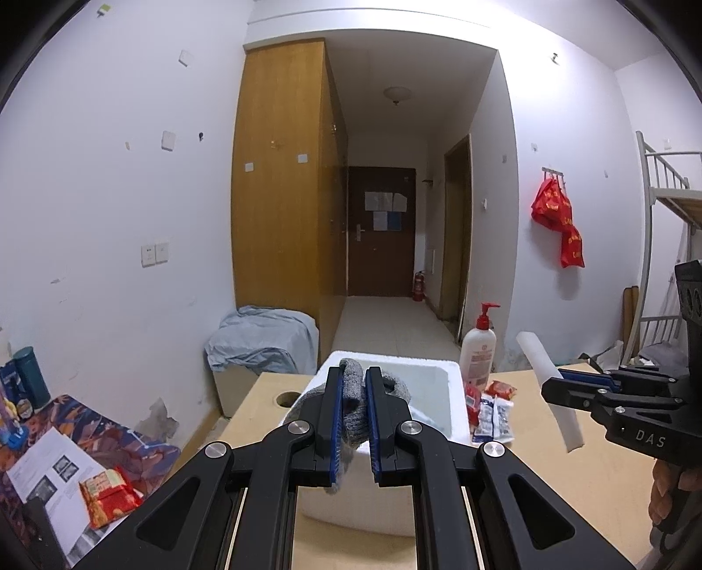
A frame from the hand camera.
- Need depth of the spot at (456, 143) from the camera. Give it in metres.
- 2.290 metres
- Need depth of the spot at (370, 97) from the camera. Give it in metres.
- 2.268 metres
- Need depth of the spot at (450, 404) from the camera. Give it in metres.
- 0.256 metres
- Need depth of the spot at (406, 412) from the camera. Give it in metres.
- 0.091 metres
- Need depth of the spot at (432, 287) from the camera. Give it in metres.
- 3.589 metres
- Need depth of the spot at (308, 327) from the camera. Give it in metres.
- 1.645 metres
